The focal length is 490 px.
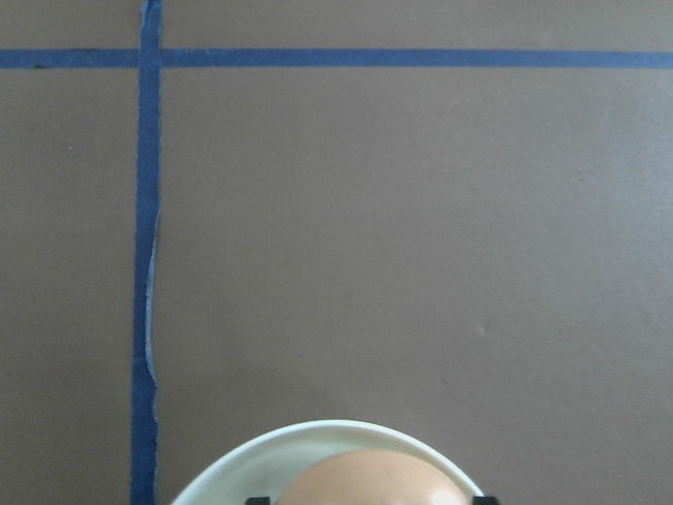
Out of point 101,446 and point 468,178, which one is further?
point 468,178

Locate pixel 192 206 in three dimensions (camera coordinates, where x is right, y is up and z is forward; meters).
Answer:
(-0.063, 0.021, 0.215)

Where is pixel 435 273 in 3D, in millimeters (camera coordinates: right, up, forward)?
(45, -8, 221)

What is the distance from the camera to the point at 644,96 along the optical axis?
260 mm

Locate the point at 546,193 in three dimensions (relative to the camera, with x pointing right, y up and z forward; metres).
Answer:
(0.102, 0.030, 0.239)

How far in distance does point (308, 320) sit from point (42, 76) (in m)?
0.164

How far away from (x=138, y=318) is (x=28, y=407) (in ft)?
0.168

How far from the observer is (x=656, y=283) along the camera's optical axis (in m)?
0.234

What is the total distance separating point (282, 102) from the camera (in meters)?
0.233

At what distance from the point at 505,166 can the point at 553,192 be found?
2.7cm

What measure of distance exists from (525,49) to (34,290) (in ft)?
0.857

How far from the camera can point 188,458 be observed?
0.190 metres

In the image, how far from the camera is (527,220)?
0.234 m

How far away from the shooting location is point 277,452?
176 mm

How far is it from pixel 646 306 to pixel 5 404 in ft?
0.912

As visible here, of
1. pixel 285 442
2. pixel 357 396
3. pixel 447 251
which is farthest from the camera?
pixel 447 251

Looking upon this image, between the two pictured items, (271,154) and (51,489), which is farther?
(271,154)

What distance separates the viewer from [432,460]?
193 millimetres

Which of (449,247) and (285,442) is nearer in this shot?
(285,442)

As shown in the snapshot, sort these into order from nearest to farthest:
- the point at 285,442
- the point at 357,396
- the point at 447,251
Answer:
1. the point at 285,442
2. the point at 357,396
3. the point at 447,251

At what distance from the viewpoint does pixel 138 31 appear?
23.2cm

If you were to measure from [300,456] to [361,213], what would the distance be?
10.6cm

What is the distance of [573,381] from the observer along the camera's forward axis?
0.217 meters
